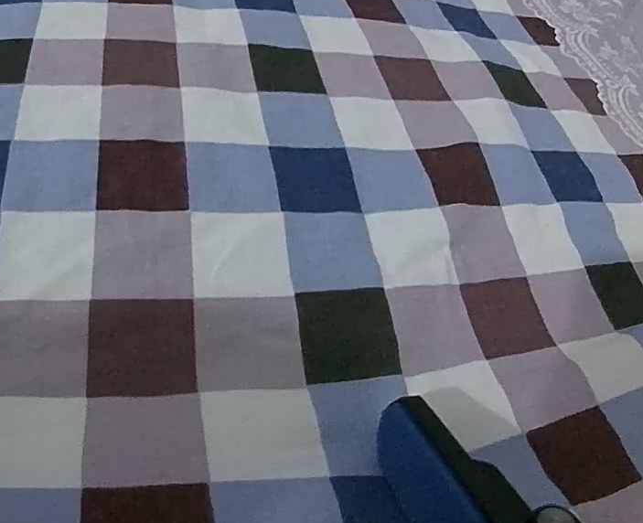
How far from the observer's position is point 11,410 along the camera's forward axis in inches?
3.84

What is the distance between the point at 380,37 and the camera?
21.4 centimetres

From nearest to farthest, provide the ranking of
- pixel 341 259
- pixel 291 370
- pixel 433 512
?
pixel 433 512 < pixel 291 370 < pixel 341 259

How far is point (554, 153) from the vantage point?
19.7 centimetres

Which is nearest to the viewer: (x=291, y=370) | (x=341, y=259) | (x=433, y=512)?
(x=433, y=512)

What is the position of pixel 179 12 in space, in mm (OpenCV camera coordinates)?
(-49, -93, 191)

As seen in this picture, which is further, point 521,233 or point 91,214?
point 521,233

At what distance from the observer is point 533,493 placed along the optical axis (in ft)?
0.35

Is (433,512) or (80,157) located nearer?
(433,512)

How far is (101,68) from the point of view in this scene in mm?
162

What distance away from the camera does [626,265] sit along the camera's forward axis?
170mm

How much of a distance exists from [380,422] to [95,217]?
8.4cm

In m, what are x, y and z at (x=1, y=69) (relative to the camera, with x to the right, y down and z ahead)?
(-0.099, -0.062, 0.151)

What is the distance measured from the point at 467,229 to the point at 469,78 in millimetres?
81

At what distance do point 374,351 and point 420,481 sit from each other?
37 millimetres

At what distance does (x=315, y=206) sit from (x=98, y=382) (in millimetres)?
75

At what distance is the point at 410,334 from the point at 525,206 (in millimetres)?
70

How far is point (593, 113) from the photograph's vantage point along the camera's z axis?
22.1 centimetres

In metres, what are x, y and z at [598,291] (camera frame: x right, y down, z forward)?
(0.087, 0.009, 0.159)

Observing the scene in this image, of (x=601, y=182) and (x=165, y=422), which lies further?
(x=601, y=182)

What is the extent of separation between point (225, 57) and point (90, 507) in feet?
0.48

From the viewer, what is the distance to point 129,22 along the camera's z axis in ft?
0.59

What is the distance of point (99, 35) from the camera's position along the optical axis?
0.565ft
